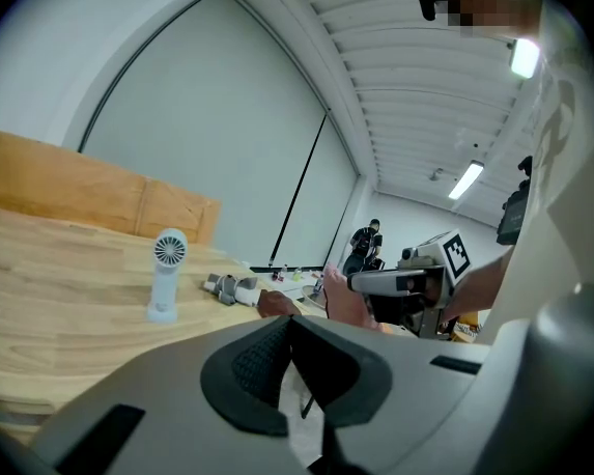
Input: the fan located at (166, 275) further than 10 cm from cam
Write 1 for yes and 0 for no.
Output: 1
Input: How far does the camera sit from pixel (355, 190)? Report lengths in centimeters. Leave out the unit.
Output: 326.0
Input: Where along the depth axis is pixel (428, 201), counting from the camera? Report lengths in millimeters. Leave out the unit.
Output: 3150
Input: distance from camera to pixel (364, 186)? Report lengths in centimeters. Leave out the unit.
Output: 319.0
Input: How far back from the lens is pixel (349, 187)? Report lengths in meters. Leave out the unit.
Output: 3.091
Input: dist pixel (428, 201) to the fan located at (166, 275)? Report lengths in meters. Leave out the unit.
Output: 4.592
